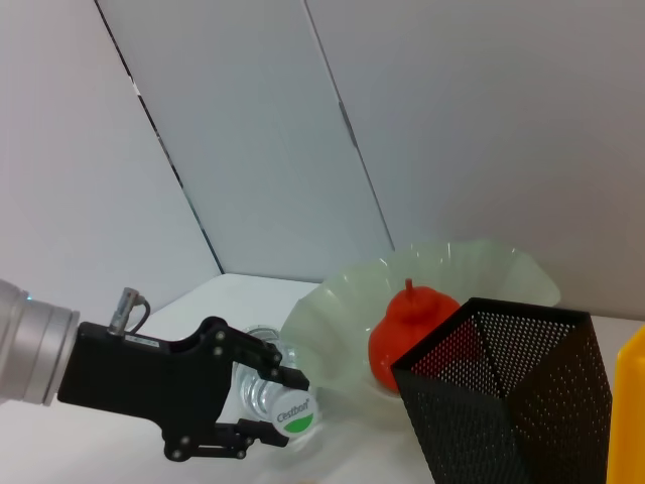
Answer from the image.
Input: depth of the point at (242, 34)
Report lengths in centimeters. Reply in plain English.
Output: It's roughly 65.2 cm from the lens.
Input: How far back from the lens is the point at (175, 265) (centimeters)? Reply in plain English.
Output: Looks like 93.3 cm.
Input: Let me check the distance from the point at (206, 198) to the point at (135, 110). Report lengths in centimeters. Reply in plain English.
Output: Around 15.9 cm.
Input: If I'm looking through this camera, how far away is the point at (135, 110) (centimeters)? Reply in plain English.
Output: That's 88.4 cm.
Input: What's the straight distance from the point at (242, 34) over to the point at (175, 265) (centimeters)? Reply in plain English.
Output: I'd say 40.6 cm.
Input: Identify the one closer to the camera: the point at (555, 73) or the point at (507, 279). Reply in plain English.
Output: The point at (555, 73) is closest.
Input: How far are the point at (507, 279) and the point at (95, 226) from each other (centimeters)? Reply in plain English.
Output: Approximately 59.0 cm.
